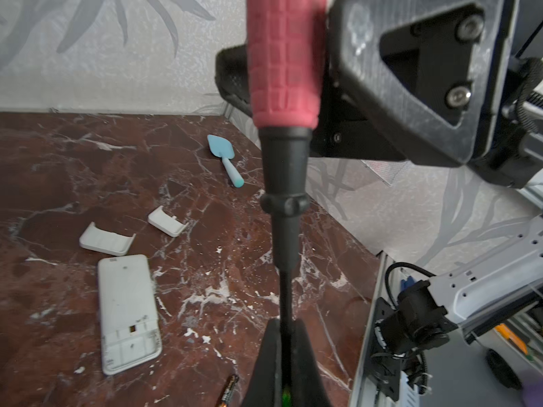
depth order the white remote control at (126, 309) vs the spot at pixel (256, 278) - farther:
the spot at pixel (256, 278)
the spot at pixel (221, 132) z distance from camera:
75 cm
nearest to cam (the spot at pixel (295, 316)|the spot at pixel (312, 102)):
the spot at pixel (312, 102)
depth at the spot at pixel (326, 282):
50 cm
